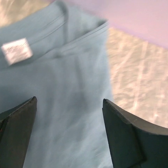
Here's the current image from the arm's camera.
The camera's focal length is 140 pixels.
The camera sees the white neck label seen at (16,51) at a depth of 148 mm.
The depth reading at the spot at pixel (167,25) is 264 mm.
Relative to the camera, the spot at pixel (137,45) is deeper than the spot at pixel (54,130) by 136 mm.
